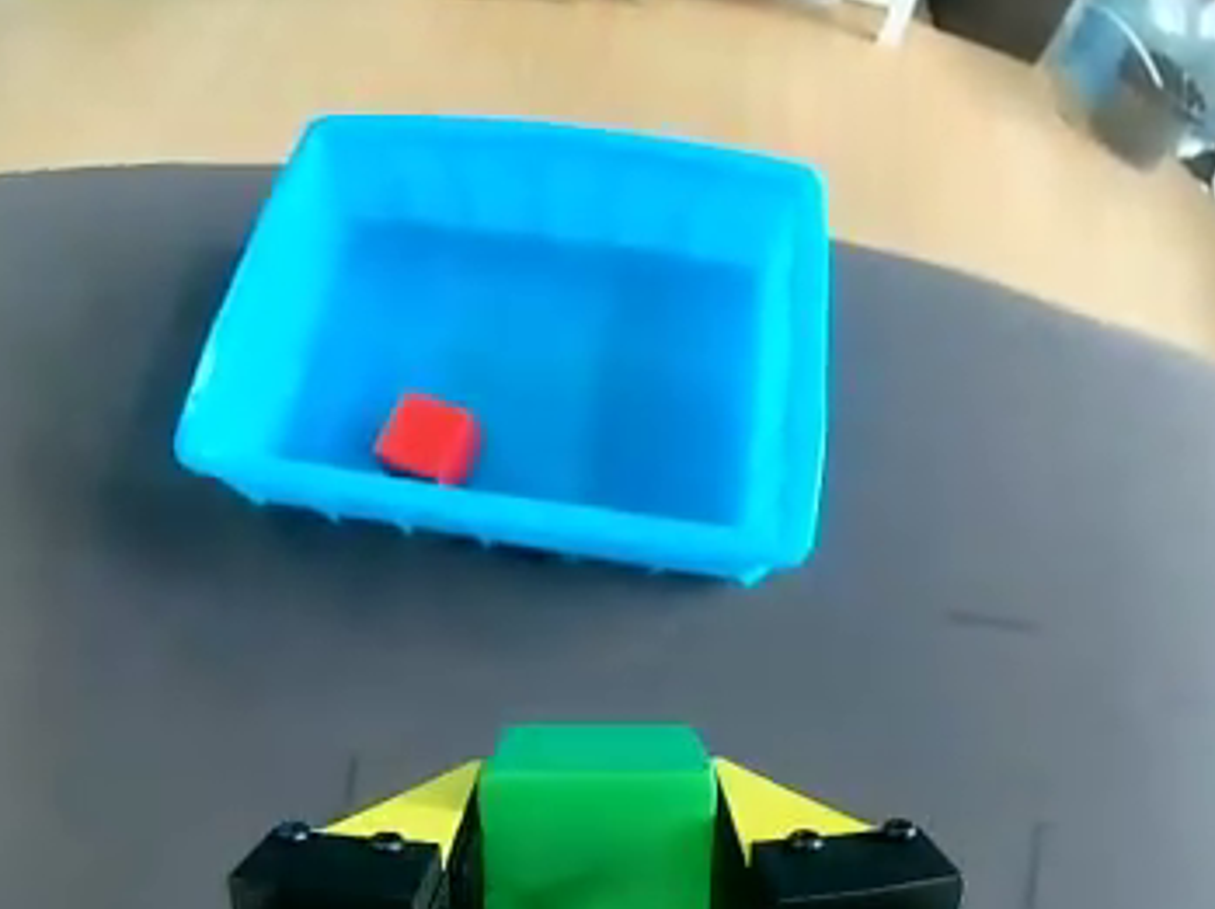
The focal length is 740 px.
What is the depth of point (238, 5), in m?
1.363
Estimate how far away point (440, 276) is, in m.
0.330
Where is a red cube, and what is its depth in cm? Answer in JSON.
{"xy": [433, 437], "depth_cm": 27.7}
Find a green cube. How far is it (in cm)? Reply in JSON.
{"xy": [597, 813], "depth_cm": 9.5}
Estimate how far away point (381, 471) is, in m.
0.303
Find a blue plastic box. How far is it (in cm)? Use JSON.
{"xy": [610, 290], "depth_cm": 33.2}
